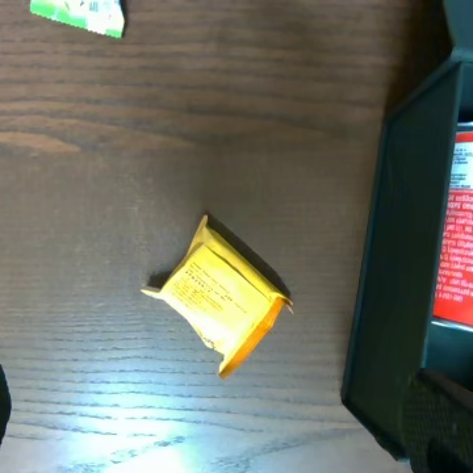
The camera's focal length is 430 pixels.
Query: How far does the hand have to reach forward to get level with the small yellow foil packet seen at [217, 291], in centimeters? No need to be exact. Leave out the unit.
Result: 13
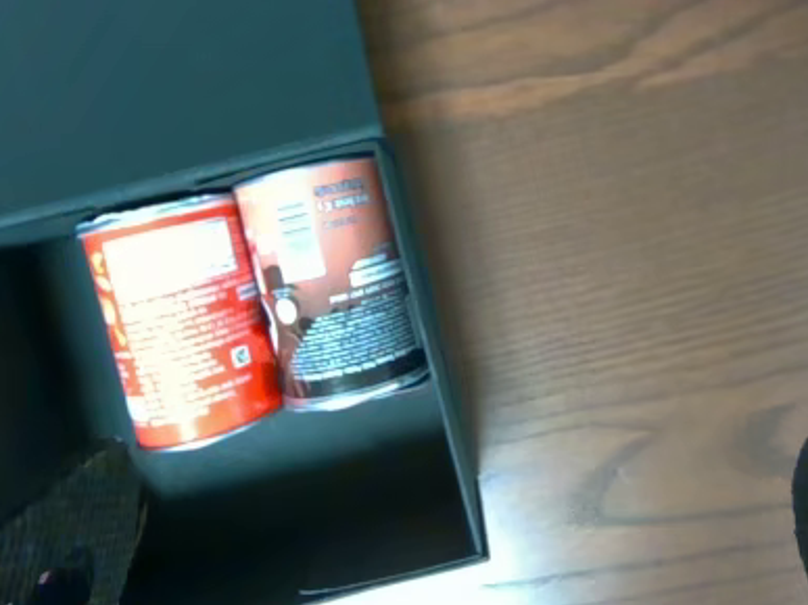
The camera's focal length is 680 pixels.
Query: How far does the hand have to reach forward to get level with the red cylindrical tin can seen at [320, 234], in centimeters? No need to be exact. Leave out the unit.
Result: 18
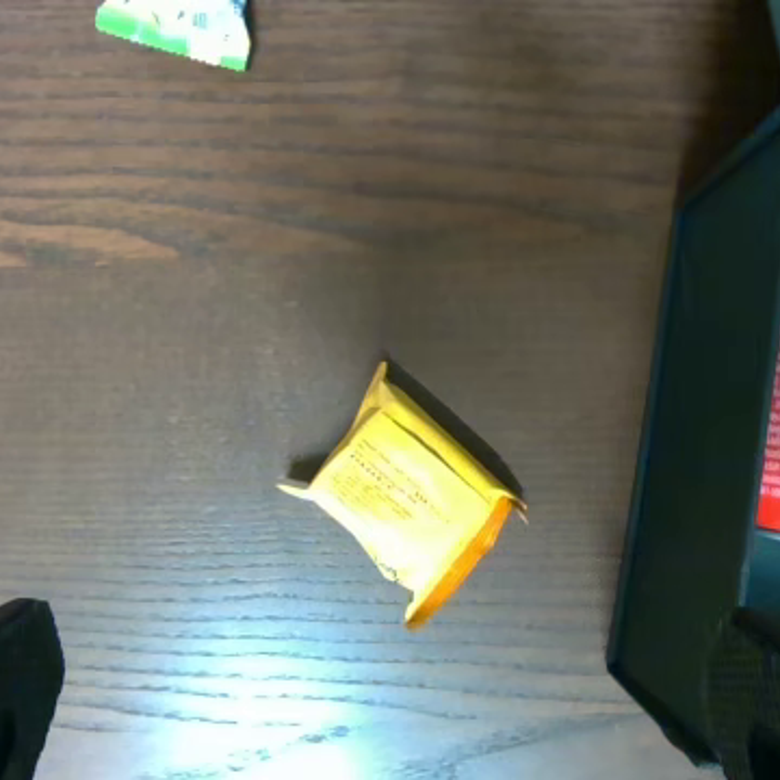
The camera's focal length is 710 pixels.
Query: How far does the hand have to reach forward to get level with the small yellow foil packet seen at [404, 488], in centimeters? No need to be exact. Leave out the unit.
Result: 13
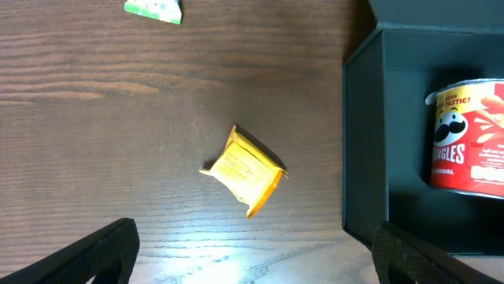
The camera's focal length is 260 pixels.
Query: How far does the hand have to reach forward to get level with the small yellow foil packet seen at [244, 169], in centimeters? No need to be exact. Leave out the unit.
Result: 14
